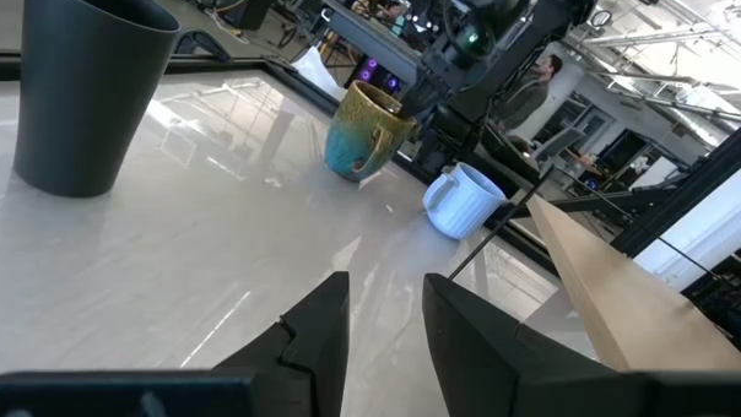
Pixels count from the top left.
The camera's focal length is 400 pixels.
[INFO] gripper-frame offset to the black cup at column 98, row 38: 14.7 centimetres to the left / 7.5 centimetres up / 13.6 centimetres forward
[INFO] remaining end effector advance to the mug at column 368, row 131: 41.6 centimetres
